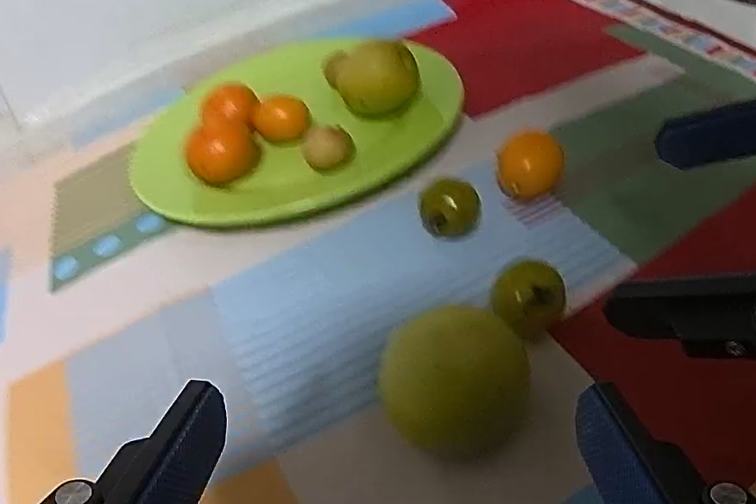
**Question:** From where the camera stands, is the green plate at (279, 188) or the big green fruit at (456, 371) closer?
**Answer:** The big green fruit.

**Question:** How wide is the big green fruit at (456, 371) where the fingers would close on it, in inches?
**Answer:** 1.8 in.

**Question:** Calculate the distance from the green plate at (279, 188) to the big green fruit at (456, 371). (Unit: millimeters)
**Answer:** 171 mm.

